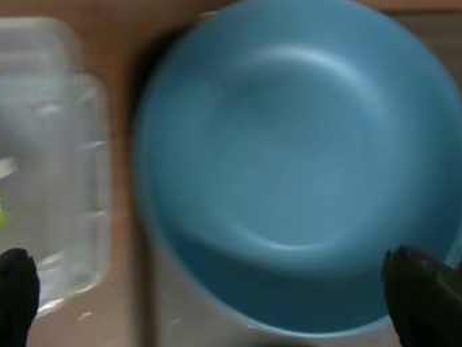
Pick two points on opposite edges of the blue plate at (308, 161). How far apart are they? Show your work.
Physical size ≈ 19.9 cm
Edge pixels: (182, 268), (429, 54)
Size in the image = √((429 − 182)² + (268 − 54)²) = 327 px
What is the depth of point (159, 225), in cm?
24.6
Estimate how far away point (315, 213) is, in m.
0.29
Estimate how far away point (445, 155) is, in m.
0.27
